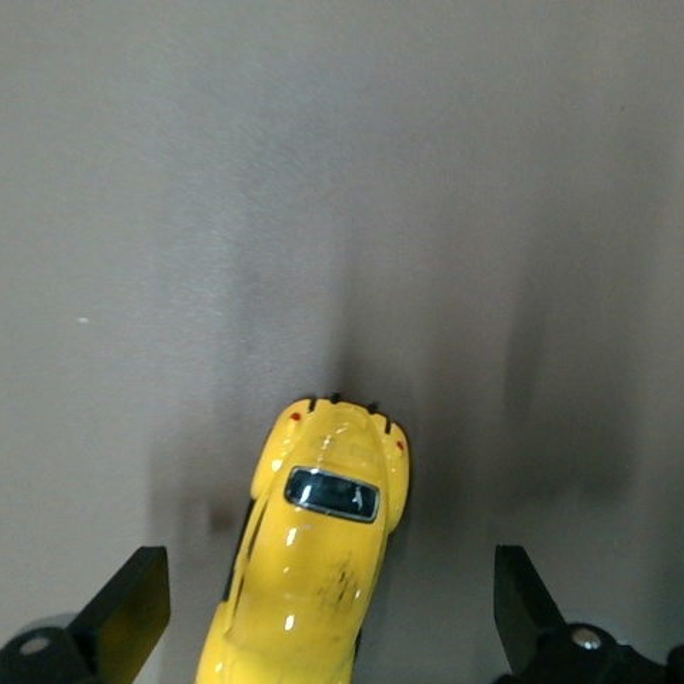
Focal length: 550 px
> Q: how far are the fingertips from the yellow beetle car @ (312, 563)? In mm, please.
about 27 mm
